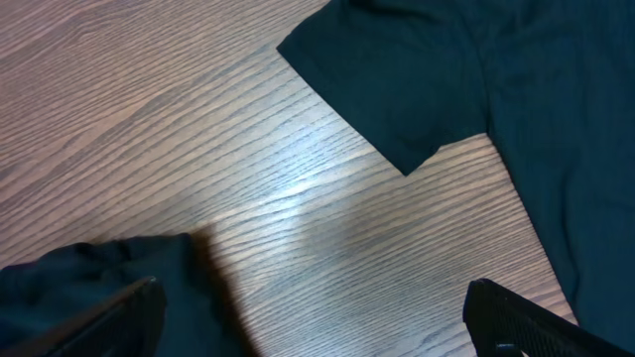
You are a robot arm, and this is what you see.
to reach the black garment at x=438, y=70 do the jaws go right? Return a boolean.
True
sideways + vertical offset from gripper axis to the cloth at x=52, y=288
Left 22.3 cm and down 12.6 cm.
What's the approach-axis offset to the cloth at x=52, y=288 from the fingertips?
13.2 cm.
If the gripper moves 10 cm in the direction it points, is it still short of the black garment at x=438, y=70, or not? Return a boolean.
True
